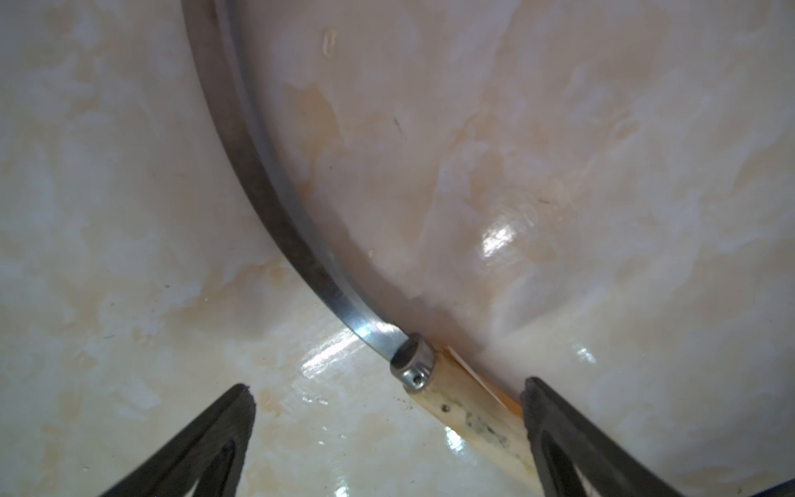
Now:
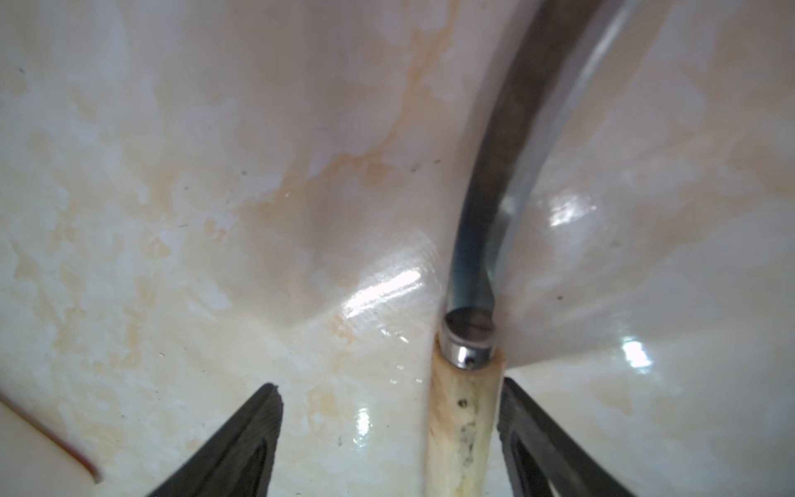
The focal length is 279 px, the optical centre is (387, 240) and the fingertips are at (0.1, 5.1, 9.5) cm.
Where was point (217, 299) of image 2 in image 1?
[146, 398]
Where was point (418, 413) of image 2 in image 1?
[350, 467]
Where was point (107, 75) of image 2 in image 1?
[34, 223]
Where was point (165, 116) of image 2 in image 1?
[90, 249]
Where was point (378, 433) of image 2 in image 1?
[318, 494]
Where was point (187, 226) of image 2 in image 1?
[113, 336]
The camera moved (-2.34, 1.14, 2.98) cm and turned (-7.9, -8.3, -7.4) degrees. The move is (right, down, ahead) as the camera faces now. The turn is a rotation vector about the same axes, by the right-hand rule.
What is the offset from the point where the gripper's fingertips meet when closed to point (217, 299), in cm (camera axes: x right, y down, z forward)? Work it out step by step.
Same point in image 1: (146, 398)
Lens distortion: small, but non-square pixels can throw off triangulation
Depth ≈ 11.9 cm
Right of the camera = (x - centre x) · depth / focal length = (217 - 387) · 11.9 / 279 = -7.3 cm
Down from the camera = (y - centre y) · depth / focal length = (299 - 240) · 11.9 / 279 = 2.5 cm
Offset = (right, down, depth) - fingertips = (-7.3, 2.5, 11.9) - (0.1, 5.1, 9.5) = (-7.4, -2.6, 2.4) cm
Between the fingers? no
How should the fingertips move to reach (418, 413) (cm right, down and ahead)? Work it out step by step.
Same point in image 1: (350, 467)
Lens distortion: small
Without the rotation = (350, 467) rotated by (7.9, 8.3, 7.4) degrees = (369, 403)
Disparity in x = 369 - 418 = -49 px
Pixels from centre = 369 - 387 = -18 px
Depth = (focal length · move right - pixels from centre · move ahead) / disparity = (279 · (-2.34) - (-18) · 2.98) / (-49) = (-652.86 - (-53.64)) / (-49) = -599.22 / (-49) = 12.2 cm
Right of the camera ≈ 1.3 cm
Down from the camera ≈ 7.1 cm
Offset = (right, down, depth) - fingertips = (1.3, 7.1, 12.2) - (0.1, 5.1, 9.5) = (1.2, 2.0, 2.7) cm
Between the fingers? no
